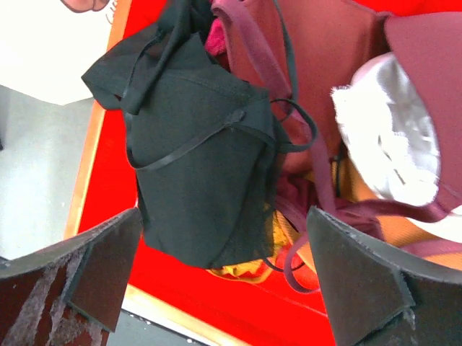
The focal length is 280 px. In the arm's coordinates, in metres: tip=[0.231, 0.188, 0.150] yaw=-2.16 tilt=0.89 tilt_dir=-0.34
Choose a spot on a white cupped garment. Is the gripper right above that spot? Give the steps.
White cupped garment: at (390, 137)
Going straight down, the gripper lands at: (229, 211)
Offset right in the picture ≈ 0.087 m
Offset up in the picture ≈ 0.043 m
Picture right, in the arm's axes = (cos(yaw), sin(yaw)) = (cos(-2.16), sin(-2.16)) = (-0.556, -0.831)
Picture up, in the arm's axes = (-sin(yaw), cos(yaw)) = (0.831, -0.556)
Move = offset right × picture right + offset up × picture up = 0.087 × (-0.556, -0.831) + 0.043 × (0.831, -0.556) = (-0.013, -0.096) m
New position = tip + move = (0.231, 0.188) + (-0.013, -0.096) = (0.218, 0.092) m
Distance to move = √((-0.013)² + (-0.096)²) = 0.097 m
Lined up (within 0.02 m)? 0.097 ≥ 0.02, so no
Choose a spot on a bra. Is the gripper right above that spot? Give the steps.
Bra: at (202, 166)
Going straight down, the gripper lands at: (229, 211)
Offset right in the picture ≈ -0.017 m
Offset up in the picture ≈ 0.026 m
Picture right, in the arm's axes = (cos(yaw), sin(yaw)) = (cos(-2.16), sin(-2.16)) = (-0.556, -0.831)
Picture up, in the arm's axes = (-sin(yaw), cos(yaw)) = (0.831, -0.556)
Move = offset right × picture right + offset up × picture up = -0.017 × (-0.556, -0.831) + 0.026 × (0.831, -0.556) = (0.031, 0.000) m
New position = tip + move = (0.231, 0.188) + (0.031, 0.000) = (0.262, 0.188) m
Distance to move = √(0.031² + 0.000²) = 0.031 m
Lined up (within 0.02 m)? 0.031 ≥ 0.02, so no
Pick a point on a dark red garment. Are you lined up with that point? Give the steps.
Dark red garment: at (325, 65)
Going straight down, the gripper lands at: (229, 211)
Offset right in the picture ≈ 0.053 m
Offset up in the picture ≈ 0.100 m
Picture right, in the arm's axes = (cos(yaw), sin(yaw)) = (cos(-2.16), sin(-2.16)) = (-0.556, -0.831)
Picture up, in the arm's axes = (-sin(yaw), cos(yaw)) = (0.831, -0.556)
Move = offset right × picture right + offset up × picture up = 0.053 × (-0.556, -0.831) + 0.100 × (0.831, -0.556) = (0.054, -0.100) m
New position = tip + move = (0.231, 0.188) + (0.054, -0.100) = (0.285, 0.088) m
Distance to move = √(0.054² + (-0.100)²) = 0.114 m
Lined up (within 0.02 m)? 0.114 ≥ 0.02, so no
